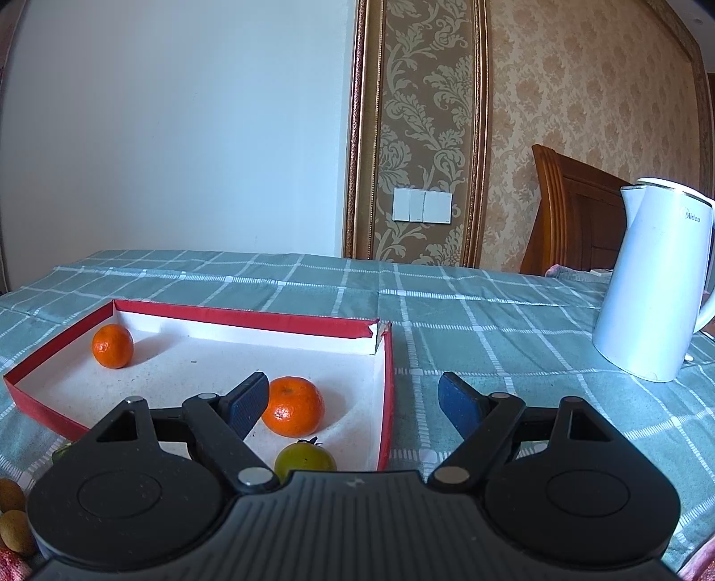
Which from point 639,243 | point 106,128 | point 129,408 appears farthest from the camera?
point 106,128

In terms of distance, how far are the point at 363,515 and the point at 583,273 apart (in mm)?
1208

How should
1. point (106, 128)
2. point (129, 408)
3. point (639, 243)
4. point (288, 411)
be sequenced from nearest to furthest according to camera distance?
point (129, 408)
point (288, 411)
point (639, 243)
point (106, 128)

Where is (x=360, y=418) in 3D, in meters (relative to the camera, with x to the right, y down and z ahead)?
(0.005, 0.090, 0.238)

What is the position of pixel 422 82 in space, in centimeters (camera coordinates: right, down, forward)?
(18.4, -58.7, 76.0)

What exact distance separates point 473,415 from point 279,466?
115 millimetres

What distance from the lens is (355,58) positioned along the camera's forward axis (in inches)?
27.54

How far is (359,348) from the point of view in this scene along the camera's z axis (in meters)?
0.319

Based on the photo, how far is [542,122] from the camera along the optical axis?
923mm

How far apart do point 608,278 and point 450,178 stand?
0.687m

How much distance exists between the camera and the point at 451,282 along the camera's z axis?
0.550 metres

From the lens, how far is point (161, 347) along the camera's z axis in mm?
300

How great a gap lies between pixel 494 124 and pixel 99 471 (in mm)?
1145

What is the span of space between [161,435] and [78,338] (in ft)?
0.978

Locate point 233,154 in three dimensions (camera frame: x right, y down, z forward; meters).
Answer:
(-0.329, -0.388, 0.808)

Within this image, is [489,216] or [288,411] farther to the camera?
[489,216]

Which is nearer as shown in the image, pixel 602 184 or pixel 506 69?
pixel 506 69

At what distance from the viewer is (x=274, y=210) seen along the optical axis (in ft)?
2.908

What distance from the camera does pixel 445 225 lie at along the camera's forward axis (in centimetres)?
91.6

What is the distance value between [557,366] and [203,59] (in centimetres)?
105.4

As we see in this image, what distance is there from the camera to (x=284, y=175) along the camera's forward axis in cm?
85.9

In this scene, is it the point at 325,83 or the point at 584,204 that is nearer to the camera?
the point at 325,83

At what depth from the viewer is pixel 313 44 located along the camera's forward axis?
735mm
